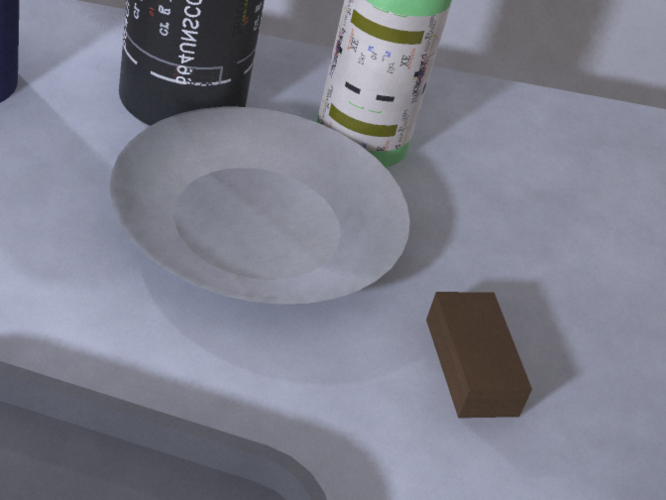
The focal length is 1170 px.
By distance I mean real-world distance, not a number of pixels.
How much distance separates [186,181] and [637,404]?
0.306 meters

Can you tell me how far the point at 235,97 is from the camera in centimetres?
78.3

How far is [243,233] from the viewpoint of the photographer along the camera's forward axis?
713mm

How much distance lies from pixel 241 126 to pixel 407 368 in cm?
21.1

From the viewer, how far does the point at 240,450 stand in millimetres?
568

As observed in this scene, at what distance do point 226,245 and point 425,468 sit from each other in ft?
0.611

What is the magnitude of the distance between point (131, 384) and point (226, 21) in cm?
24.5

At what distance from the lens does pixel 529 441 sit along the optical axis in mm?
638

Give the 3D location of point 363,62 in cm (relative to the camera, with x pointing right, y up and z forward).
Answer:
(1.9, 11.9, 74.1)

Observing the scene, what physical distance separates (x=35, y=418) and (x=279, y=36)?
0.539 metres

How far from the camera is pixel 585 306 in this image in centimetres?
73.1

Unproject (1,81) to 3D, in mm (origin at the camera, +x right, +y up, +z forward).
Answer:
(-215, 109, 758)

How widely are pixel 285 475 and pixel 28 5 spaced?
1.501 ft

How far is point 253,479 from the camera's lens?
1.900 ft

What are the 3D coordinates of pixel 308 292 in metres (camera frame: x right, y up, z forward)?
(-0.014, -0.024, 0.667)

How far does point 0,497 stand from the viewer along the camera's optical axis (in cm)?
54.5

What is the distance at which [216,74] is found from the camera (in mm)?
755

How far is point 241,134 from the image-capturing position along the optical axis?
30.27 inches
